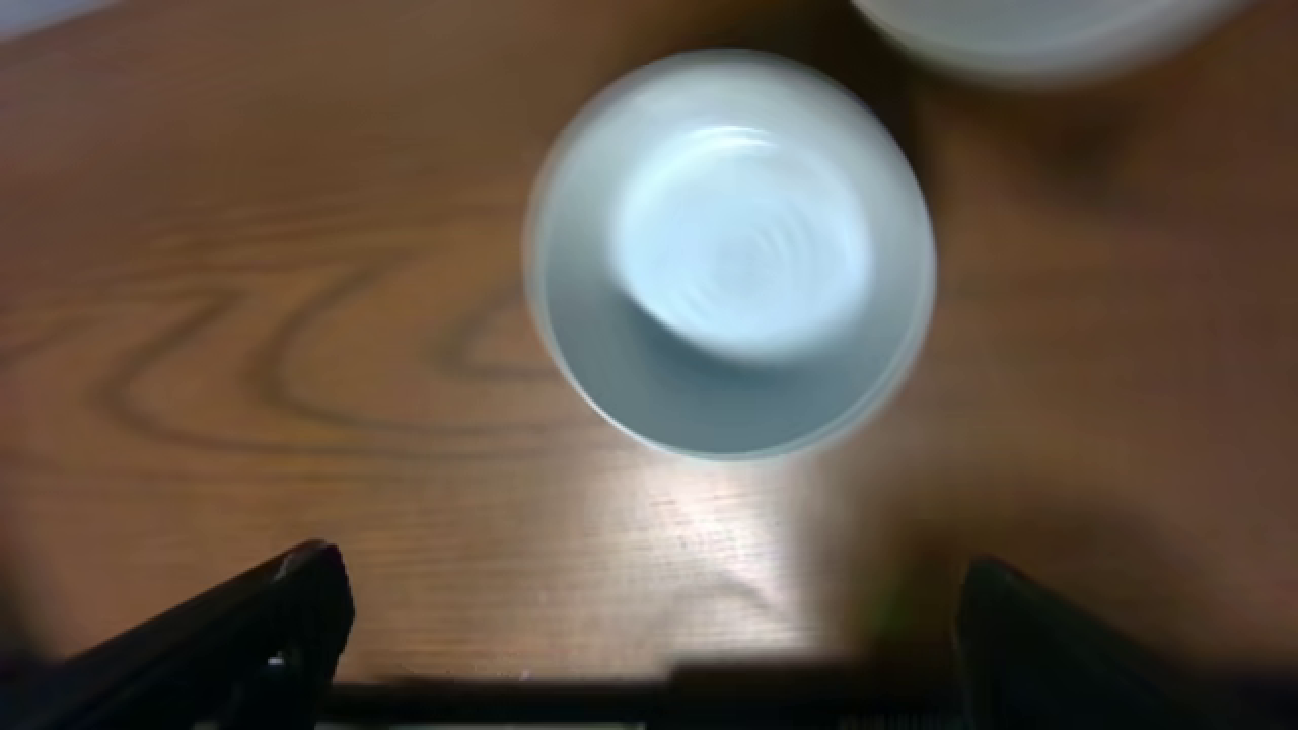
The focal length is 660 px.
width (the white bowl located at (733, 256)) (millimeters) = 148
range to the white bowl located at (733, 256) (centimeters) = 24.0
